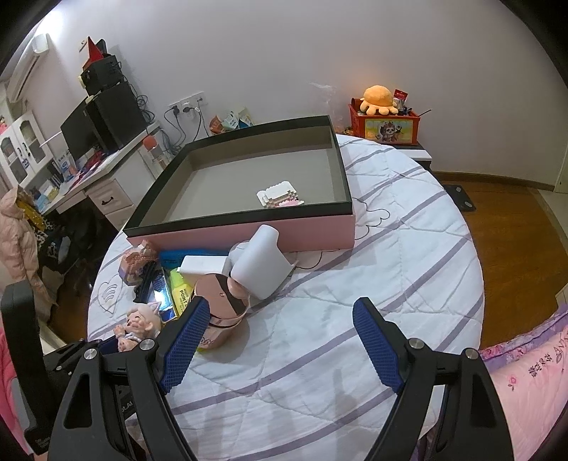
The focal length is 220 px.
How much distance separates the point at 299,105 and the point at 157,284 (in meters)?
1.14

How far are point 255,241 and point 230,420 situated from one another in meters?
0.16

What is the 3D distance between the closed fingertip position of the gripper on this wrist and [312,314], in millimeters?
63

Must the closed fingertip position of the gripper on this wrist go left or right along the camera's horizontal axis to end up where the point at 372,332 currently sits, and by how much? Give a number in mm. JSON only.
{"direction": "right", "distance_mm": 40}

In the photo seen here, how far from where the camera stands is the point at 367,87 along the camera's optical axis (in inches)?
34.23

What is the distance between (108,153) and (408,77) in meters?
1.70

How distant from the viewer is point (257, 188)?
31.1 centimetres

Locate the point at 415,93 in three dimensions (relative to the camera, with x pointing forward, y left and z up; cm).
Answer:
(81.9, -74.4, 82.7)

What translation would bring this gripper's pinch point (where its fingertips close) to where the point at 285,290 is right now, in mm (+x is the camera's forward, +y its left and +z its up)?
(72, -4, -8)

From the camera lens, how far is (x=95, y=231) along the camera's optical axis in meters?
1.31

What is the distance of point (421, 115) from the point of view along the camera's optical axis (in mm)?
913

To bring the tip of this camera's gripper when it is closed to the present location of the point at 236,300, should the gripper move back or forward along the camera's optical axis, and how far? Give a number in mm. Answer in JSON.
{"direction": "forward", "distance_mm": 37}

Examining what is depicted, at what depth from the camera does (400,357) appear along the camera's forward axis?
0.06m

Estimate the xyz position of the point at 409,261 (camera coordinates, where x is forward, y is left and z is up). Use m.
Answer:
(0.187, -0.126, -0.018)

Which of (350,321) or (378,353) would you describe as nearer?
(378,353)

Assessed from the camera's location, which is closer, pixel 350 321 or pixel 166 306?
pixel 350 321

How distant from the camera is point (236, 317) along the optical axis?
6.12 inches

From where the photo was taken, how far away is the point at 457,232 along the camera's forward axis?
19.0cm

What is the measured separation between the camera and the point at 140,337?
16.2 cm

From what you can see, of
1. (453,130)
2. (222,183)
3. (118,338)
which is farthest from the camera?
(453,130)

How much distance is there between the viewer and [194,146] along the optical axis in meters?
0.38

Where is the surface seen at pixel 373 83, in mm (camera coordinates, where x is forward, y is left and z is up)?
(842, -490, 838)

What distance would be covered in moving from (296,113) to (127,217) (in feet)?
3.61

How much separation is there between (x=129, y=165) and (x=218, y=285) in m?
1.13

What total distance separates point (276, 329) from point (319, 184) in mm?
199

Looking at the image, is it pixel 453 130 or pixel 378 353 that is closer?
pixel 378 353

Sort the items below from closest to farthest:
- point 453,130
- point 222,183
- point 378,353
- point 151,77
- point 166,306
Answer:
point 378,353, point 166,306, point 222,183, point 151,77, point 453,130
